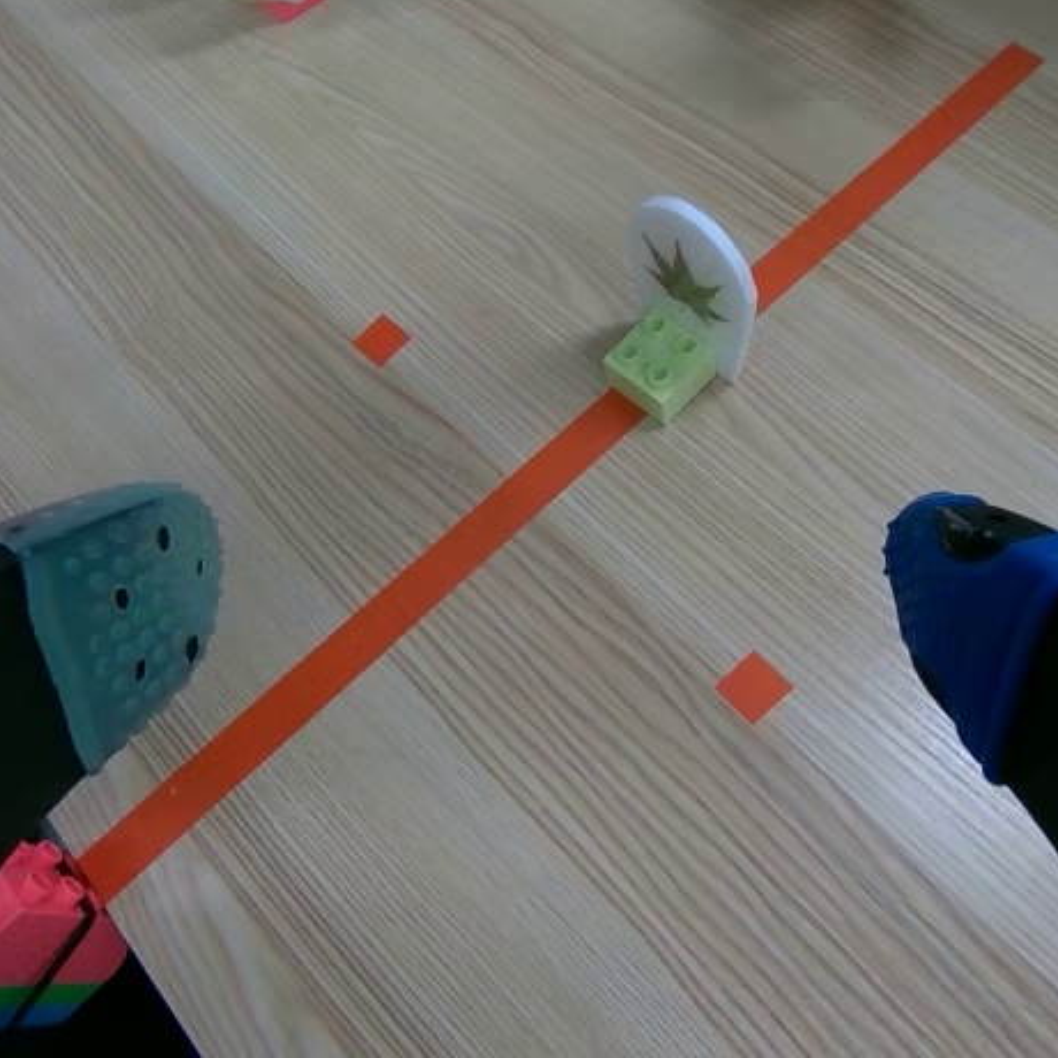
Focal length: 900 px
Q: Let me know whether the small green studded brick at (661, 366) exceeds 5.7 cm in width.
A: no
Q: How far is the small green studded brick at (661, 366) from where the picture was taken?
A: About 35.0 cm from the camera.
